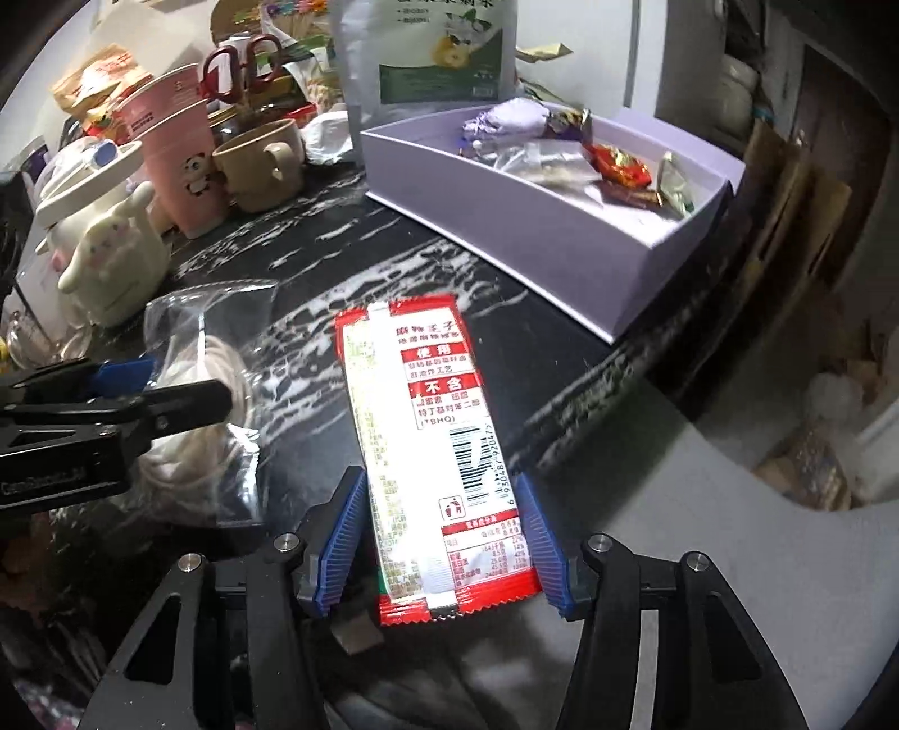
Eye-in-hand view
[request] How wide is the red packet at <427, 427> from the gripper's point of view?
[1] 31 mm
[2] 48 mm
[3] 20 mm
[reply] 2
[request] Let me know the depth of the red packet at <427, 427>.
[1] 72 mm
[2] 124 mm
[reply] 2
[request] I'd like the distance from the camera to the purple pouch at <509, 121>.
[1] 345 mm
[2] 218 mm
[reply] 2
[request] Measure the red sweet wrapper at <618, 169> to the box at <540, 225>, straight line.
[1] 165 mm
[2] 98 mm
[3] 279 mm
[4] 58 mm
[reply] 1
